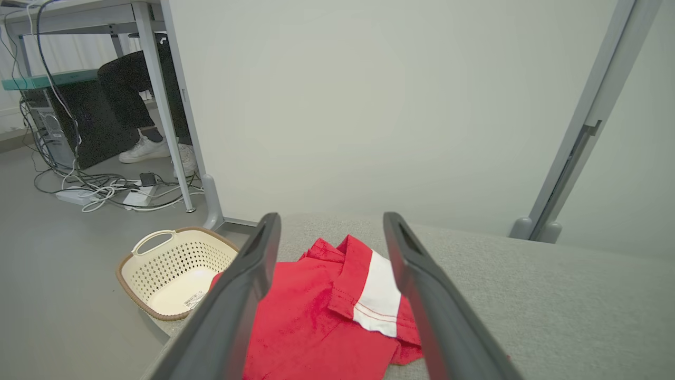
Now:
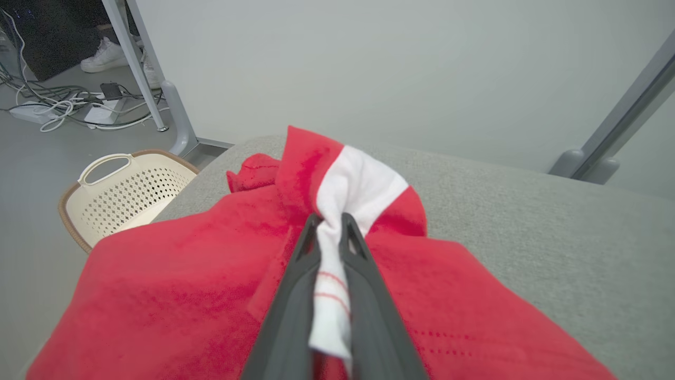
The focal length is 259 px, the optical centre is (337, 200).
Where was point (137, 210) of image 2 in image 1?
[171, 278]
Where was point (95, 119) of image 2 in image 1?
[132, 202]
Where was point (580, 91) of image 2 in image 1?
[515, 176]
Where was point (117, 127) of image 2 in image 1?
[151, 209]
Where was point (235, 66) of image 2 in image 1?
[265, 164]
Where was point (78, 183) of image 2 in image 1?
[131, 254]
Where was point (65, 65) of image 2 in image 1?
[105, 157]
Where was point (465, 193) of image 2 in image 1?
[429, 246]
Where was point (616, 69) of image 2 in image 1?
[536, 161]
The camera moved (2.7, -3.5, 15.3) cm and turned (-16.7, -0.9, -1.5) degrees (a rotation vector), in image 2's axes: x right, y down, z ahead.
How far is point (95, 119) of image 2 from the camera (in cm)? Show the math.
Same point in image 1: (132, 202)
Lens distortion: too large to triangulate
Depth by eye ≈ 96.5 cm
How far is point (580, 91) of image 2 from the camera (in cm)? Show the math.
Same point in image 1: (515, 176)
Lens distortion: too large to triangulate
Depth by eye ≈ 45.2 cm
